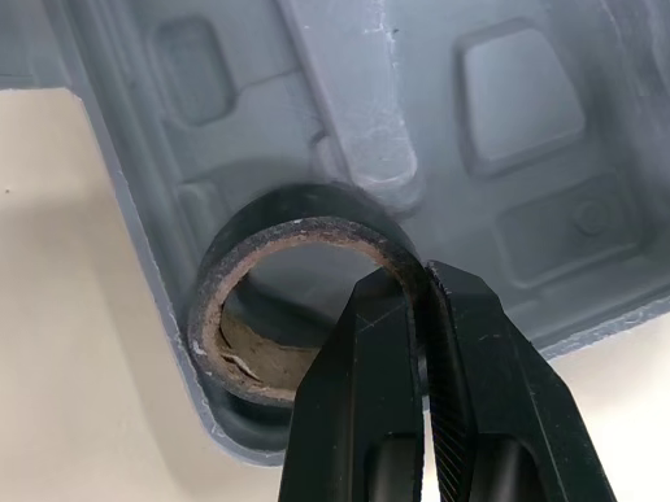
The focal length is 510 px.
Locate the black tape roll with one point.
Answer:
[290, 271]

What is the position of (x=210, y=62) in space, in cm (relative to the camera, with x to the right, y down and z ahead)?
(-2.6, -4.0, 10.8)

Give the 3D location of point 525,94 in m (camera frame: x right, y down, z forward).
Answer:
(0.043, -0.036, 0.112)

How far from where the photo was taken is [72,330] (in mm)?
111

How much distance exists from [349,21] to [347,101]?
18 millimetres

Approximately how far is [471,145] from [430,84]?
16mm

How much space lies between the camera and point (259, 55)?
0.108m

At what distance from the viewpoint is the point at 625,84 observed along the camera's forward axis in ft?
0.363

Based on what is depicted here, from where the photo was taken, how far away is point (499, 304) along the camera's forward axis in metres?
0.079

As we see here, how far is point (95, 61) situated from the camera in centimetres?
9.8

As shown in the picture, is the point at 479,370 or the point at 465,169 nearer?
the point at 479,370

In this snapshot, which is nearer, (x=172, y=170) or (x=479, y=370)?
(x=479, y=370)

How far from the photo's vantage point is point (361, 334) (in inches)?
2.84

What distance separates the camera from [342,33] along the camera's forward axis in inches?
4.20

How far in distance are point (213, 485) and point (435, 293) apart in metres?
0.066

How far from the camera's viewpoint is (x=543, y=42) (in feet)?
0.369

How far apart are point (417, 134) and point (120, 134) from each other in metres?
0.060
